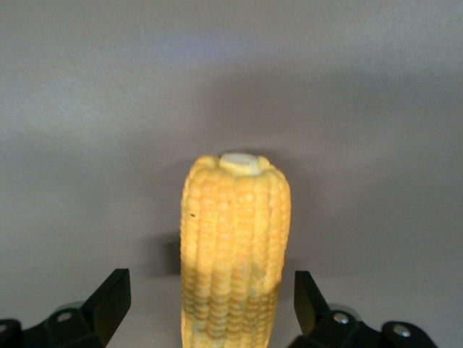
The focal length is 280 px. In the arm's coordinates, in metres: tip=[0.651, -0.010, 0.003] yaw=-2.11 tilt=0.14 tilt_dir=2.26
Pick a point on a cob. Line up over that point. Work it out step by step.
Cob: pixel (235, 232)
Where the gripper would land: (214, 277)
Offset right in the image: about 0.014 m
Offset up in the image: about 0.047 m
Image right, in the arm's axes = (cos(yaw), sin(yaw)) = (cos(-2.11), sin(-2.11)) = (-0.513, -0.858)
Image up, in the arm's axes = (-sin(yaw), cos(yaw)) = (0.858, -0.513)
Move = offset right * image right + offset up * image up = 0.014 * (-0.513, -0.858) + 0.047 * (0.858, -0.513) = (0.033, -0.036) m
Goal = tip + move = (0.651, -0.010) + (0.033, -0.036) = (0.684, -0.046) m
Distance to move = sqrt(0.033^2 + (-0.036)^2) = 0.049 m
Lined up already (within 0.02 m)? 0.049 >= 0.02, so no
